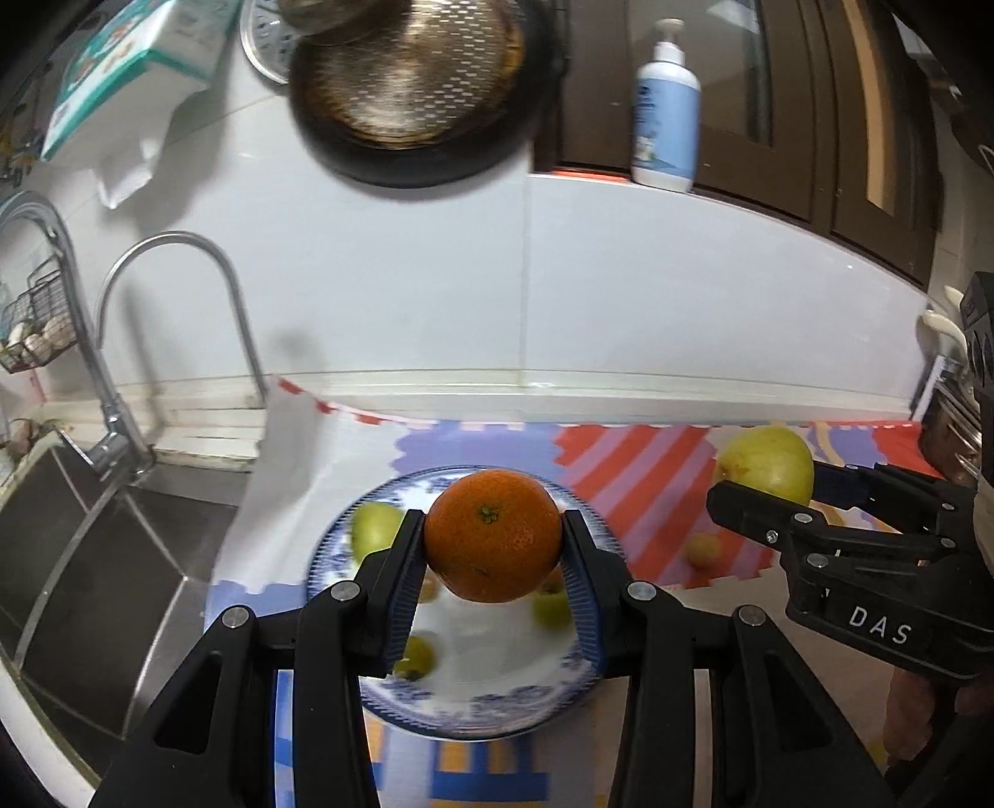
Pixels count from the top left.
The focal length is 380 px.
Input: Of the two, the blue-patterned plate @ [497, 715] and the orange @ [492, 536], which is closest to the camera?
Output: the orange
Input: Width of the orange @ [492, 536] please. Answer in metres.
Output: 0.039 metres
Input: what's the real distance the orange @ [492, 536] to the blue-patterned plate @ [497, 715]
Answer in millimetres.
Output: 141 millimetres
